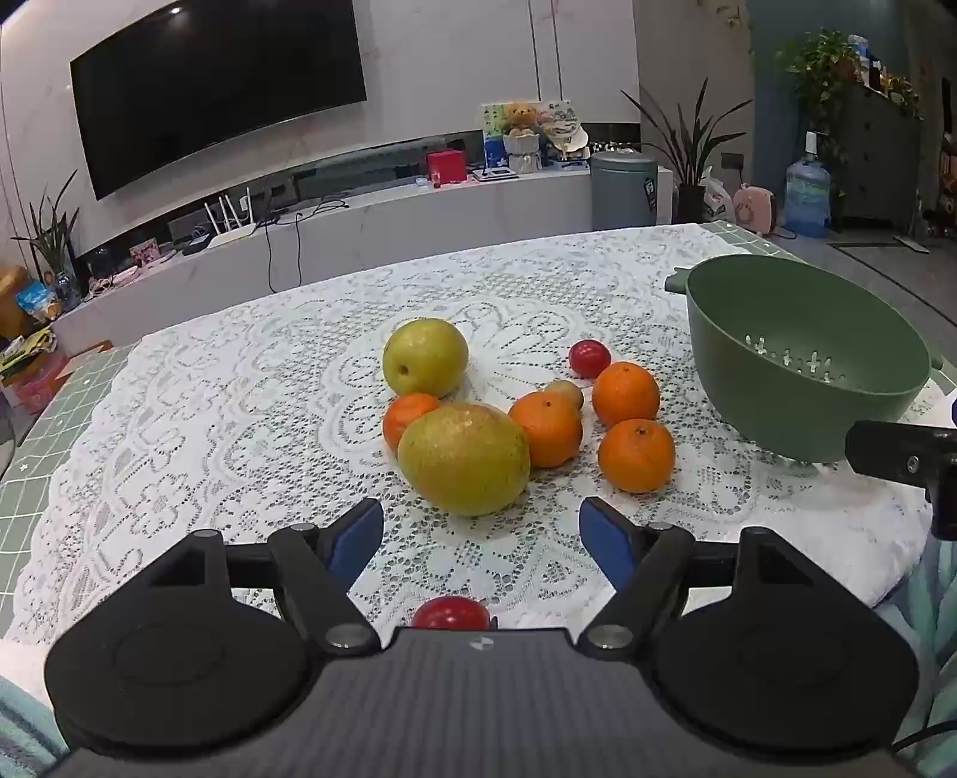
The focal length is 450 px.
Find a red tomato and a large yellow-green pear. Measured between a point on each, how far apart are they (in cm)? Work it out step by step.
Red tomato: at (590, 358), depth ≈ 32.4 cm
Large yellow-green pear: at (463, 455), depth ≈ 21.2 cm
Gap in the image plane ≈ 10.5 cm
Depth gap = 32.4 - 21.2 = 11.2 cm
Total distance = √(gap in the image plane² + depth gap²) = √(10.5² + 11.2²) = 15.4 cm
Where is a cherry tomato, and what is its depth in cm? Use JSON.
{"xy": [450, 611], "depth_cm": 17.4}
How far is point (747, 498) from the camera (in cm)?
22.7
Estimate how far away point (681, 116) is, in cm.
160.5
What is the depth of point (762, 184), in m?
1.93
